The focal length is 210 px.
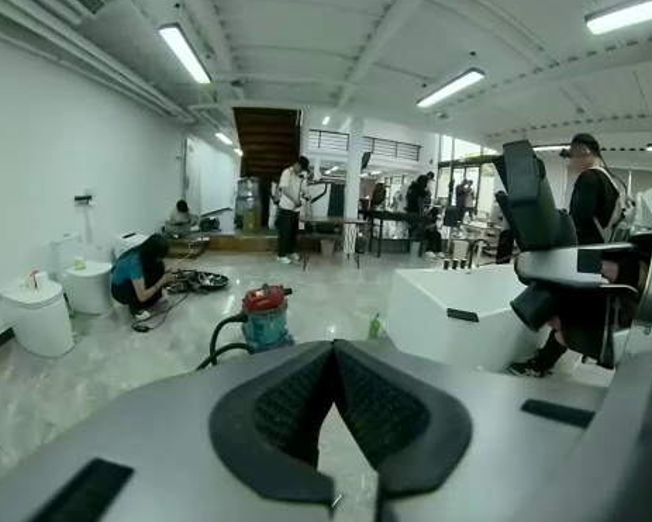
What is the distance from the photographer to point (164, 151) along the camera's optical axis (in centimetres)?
280.2

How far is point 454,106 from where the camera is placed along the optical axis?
2630 mm

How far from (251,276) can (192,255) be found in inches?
45.78

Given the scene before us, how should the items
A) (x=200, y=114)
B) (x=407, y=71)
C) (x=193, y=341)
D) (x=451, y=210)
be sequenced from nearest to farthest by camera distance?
(x=193, y=341), (x=407, y=71), (x=200, y=114), (x=451, y=210)

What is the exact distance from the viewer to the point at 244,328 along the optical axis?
56.44 inches

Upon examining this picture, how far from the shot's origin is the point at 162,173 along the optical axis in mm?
2920

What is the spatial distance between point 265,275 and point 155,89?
2776 mm

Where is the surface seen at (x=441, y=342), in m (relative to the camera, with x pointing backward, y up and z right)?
(-1.042, -0.452, 0.615)

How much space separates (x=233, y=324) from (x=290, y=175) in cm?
203.8

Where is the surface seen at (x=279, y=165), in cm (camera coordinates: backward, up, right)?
(-406.8, 195.9, -96.9)

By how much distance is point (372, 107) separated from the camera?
3017mm

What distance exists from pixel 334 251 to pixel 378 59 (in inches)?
114.87

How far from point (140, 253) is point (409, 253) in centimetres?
393.1

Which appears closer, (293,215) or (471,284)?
(471,284)

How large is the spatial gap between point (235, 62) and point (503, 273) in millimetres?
3717

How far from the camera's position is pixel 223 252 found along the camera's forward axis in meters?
3.274

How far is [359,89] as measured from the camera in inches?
99.74

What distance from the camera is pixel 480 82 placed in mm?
1802

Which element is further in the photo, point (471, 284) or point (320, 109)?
point (320, 109)

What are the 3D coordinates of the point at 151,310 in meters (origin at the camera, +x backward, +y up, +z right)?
(-1.625, -0.479, -1.571)

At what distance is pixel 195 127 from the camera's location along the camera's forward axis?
3513 millimetres

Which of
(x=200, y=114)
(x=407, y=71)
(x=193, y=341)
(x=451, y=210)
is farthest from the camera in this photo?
(x=451, y=210)

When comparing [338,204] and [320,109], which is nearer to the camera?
[320,109]
